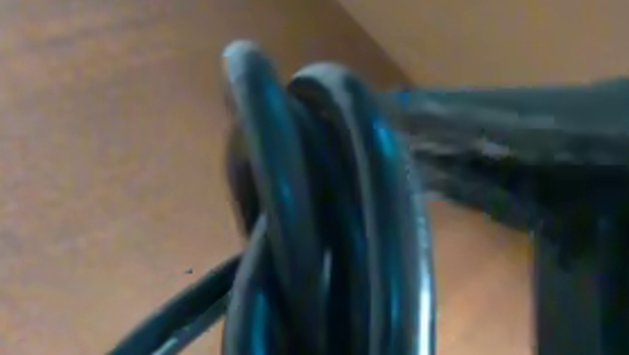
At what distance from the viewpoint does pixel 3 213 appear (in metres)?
0.523

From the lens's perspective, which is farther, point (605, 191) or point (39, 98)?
point (39, 98)

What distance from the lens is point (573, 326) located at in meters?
0.157

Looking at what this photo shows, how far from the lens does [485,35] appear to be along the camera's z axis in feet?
2.883

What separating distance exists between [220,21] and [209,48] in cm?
5.3

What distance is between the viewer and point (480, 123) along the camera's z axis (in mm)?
114

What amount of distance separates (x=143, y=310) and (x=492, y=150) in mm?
443

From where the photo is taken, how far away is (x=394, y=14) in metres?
0.938

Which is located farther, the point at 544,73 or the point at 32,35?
the point at 544,73

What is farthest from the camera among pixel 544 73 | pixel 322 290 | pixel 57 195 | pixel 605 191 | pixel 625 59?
pixel 544 73

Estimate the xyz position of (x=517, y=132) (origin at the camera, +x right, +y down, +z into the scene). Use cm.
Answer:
(3.2, -0.7, 11.6)

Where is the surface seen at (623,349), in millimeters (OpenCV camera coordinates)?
(64, 36, 148)

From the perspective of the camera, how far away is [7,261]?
50.0 cm

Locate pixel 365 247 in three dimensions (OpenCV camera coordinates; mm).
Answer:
(5, 7, 70)

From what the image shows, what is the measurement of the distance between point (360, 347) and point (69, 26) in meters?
0.674

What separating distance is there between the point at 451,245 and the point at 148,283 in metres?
0.345

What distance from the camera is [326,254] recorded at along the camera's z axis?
70mm

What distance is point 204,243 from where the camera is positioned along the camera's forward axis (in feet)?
1.954

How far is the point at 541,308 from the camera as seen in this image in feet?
0.544

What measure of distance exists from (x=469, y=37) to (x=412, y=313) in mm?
861

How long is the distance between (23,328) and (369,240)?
0.458 metres

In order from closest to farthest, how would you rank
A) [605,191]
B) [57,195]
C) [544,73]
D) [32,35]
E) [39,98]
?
[605,191]
[57,195]
[39,98]
[32,35]
[544,73]

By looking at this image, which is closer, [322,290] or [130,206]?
[322,290]
